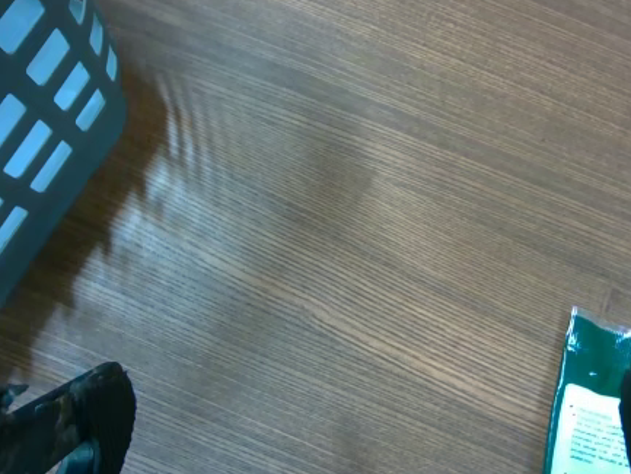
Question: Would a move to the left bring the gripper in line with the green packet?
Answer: Nope.

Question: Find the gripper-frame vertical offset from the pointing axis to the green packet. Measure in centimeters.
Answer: 15.6 cm down in the wrist view.

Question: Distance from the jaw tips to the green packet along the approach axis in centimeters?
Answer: 10.4 cm in the pointing direction.

